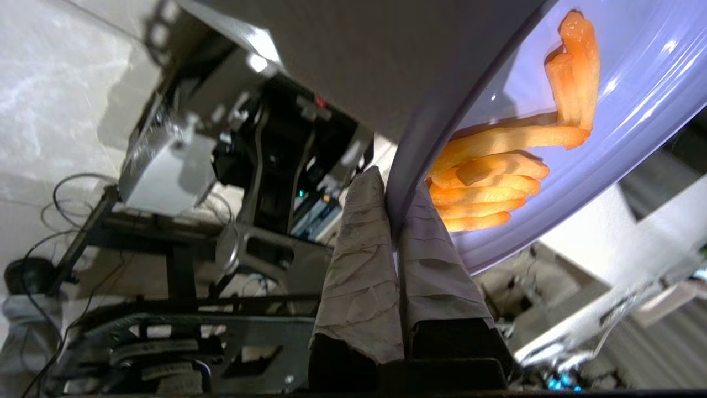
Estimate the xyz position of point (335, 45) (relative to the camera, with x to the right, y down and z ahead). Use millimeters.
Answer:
(-9, -73, 164)

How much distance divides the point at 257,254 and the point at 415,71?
639 mm

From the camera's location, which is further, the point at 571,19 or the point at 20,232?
the point at 20,232

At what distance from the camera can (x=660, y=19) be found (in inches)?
6.03

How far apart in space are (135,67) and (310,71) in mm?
904

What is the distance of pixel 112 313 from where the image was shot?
0.315 m

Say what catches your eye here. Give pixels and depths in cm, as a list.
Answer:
- sticks (486,187): 16.1 cm

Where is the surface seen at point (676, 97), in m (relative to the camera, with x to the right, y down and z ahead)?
(0.158, -0.053, 0.177)

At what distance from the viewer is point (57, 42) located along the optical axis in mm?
783

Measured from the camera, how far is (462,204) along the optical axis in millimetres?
166

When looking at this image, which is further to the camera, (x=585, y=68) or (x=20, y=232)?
(x=20, y=232)

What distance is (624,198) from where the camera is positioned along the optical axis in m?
0.442

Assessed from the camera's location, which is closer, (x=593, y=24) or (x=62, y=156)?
(x=593, y=24)

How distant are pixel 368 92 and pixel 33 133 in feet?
3.557

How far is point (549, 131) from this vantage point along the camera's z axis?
0.152 metres

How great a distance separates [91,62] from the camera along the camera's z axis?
2.715 feet

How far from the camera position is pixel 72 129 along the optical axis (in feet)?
3.006

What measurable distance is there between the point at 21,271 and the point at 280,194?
89.9 centimetres
